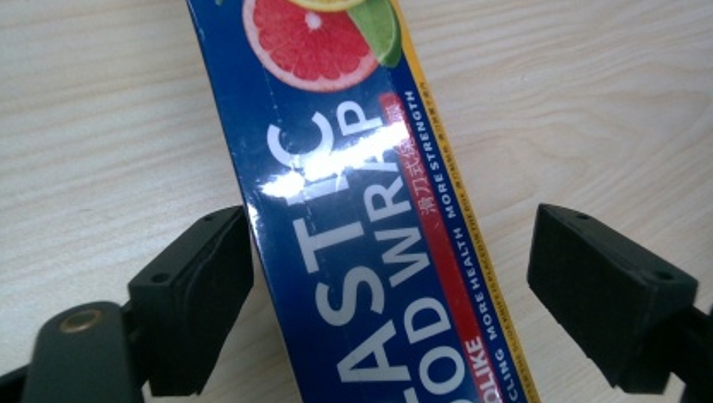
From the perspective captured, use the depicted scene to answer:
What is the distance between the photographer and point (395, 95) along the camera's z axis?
0.282 ft

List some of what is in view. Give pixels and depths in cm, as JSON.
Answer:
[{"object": "box", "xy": [369, 254], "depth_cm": 7.9}]

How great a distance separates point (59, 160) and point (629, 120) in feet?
0.767

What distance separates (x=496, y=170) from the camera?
15.3 centimetres

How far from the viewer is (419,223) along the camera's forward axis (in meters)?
0.082

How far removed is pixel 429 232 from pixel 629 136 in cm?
15.2

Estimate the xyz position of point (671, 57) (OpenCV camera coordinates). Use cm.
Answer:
(16.3, -7.5, 19.3)

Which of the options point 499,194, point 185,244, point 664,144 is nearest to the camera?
point 185,244

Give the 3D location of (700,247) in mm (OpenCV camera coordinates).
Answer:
(162, 22, 175)

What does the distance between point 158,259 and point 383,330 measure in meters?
0.046

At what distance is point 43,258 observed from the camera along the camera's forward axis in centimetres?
10.7

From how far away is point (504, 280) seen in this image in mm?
145

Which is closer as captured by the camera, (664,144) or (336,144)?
(336,144)

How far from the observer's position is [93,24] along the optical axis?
0.401ft

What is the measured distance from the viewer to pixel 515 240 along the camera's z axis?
0.150m

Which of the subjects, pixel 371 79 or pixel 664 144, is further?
pixel 664 144

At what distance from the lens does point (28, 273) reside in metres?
0.106

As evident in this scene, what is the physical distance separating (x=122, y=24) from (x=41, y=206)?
0.065 metres
